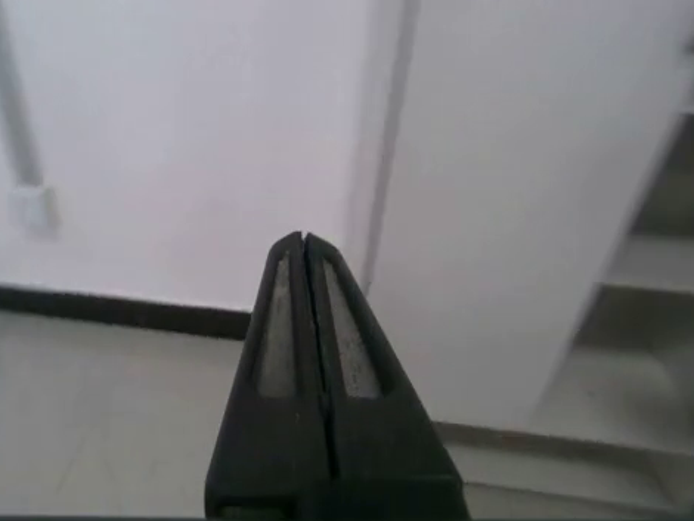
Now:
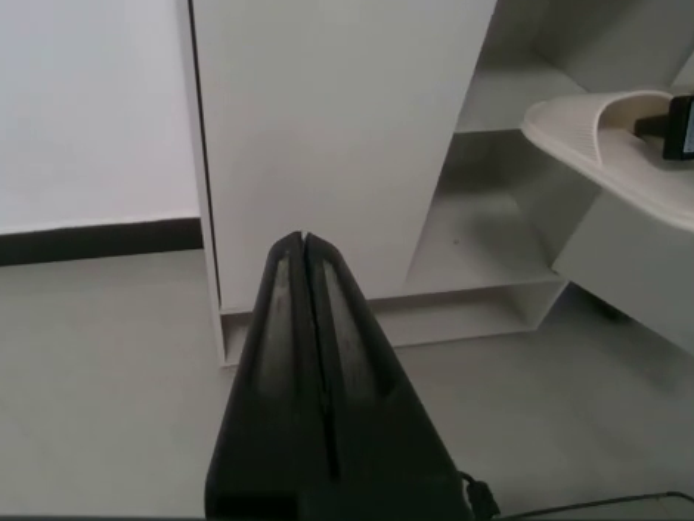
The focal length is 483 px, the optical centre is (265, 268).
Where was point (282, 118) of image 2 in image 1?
[448, 250]
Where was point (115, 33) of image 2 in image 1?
[307, 162]
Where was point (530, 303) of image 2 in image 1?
[675, 477]
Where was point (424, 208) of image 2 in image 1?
[566, 351]
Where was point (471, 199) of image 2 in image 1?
[612, 355]
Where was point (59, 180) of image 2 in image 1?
[228, 268]
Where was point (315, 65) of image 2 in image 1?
[485, 213]
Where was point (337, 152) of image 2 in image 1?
[490, 285]
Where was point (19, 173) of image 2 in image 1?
[199, 256]
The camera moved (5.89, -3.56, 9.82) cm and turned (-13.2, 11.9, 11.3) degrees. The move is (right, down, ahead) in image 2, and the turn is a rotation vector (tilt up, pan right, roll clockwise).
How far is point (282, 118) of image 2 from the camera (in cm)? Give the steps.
Same point in image 1: (448, 250)
Lens distortion: small
With the camera's turn undone = (448, 250) rotated by (13.2, -11.9, -11.3) degrees = (328, 114)
Disparity in x = 328 - 282 = 46 px
Pixels from centre = 328 - 265 = 63 px
Depth = (focal length * move right - pixels from centre * move ahead) / disparity = (483 * 5.89 - 63 * 9.82) / 46 = (2844.87 - 618.66) / 46 = 2226.21 / 46 = 48.4 cm
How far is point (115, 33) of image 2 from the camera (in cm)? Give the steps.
Same point in image 1: (307, 162)
Lens distortion: small
With the camera's turn undone = (307, 162) rotated by (13.2, -11.9, -11.3) degrees = (170, 39)
Disparity in x = 170 - 115 = 55 px
Pixels from centre = 170 - 265 = -95 px
Depth = (focal length * move right - pixels from centre * move ahead) / disparity = (483 * 5.89 - (-95) * 9.82) / 55 = (2844.87 - (-932.9)) / 55 = 3777.77 / 55 = 68.7 cm
